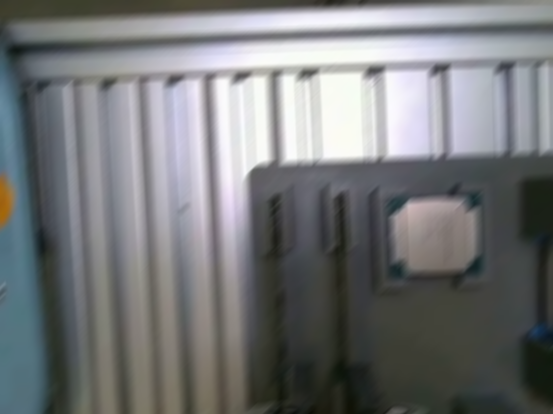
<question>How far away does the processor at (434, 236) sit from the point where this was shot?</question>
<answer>Looks like 27.6cm.</answer>
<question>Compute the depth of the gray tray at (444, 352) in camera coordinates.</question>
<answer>I'd say 28.9cm.</answer>
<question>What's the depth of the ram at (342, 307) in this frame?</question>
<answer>Approximately 28.8cm.</answer>
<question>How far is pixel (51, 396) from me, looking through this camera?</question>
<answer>Roughly 29.8cm from the viewpoint.</answer>
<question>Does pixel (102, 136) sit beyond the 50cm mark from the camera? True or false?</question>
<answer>False</answer>
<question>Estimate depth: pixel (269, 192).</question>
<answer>I'd estimate 27.2cm.</answer>
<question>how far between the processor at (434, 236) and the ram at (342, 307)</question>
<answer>Best guess: 6.7cm.</answer>
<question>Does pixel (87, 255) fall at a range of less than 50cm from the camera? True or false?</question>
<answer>True</answer>
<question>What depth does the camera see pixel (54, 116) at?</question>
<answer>The depth is 30.5cm.</answer>
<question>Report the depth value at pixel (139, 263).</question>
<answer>Depth: 30.4cm.</answer>
